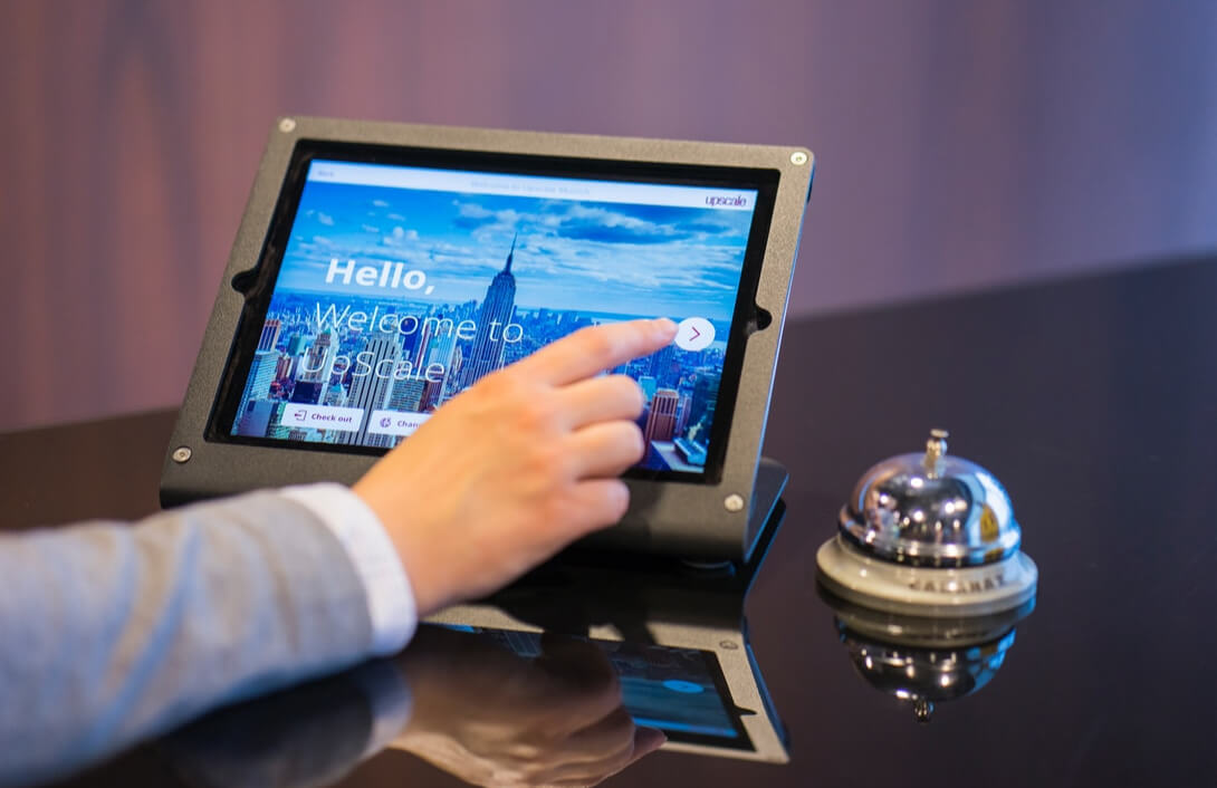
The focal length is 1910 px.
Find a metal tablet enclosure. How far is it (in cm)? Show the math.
Pixel: (652, 502)
Opposite edges: (204, 342), (779, 337)
Apparent size = sqrt((779 - 204)**2 + (342 - 337)**2) = 575 px
Real size ~ 24.7 cm
Distance = focal length * real size / apparent size = 1910 * 24.7 / 575 = 82.0 cm
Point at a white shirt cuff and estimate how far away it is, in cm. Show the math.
Pixel: (366, 560)
Opposite edges: (324, 483), (409, 640)
Apparent size = sqrt((409 - 324)**2 + (640 - 483)**2) = 179 px
Real size ~ 6.3 cm
Distance = focal length * real size / apparent size = 1910 * 6.3 / 179 = 67.2 cm
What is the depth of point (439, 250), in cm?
86.1
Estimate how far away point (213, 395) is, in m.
0.837
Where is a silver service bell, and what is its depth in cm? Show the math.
Pixel: (928, 539)
Opposite edges: (837, 529), (1032, 560)
Apparent size = sqrt((1032 - 837)**2 + (560 - 529)**2) = 197 px
Real size ~ 7.8 cm
Distance = focal length * real size / apparent size = 1910 * 7.8 / 197 = 75.6 cm
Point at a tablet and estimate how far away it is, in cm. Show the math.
Pixel: (488, 294)
Opposite edges: (211, 323), (789, 274)
Apparent size = sqrt((789 - 211)**2 + (323 - 274)**2) = 580 px
Real size ~ 25.7 cm
Distance = focal length * real size / apparent size = 1910 * 25.7 / 580 = 84.6 cm
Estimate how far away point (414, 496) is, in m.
0.696
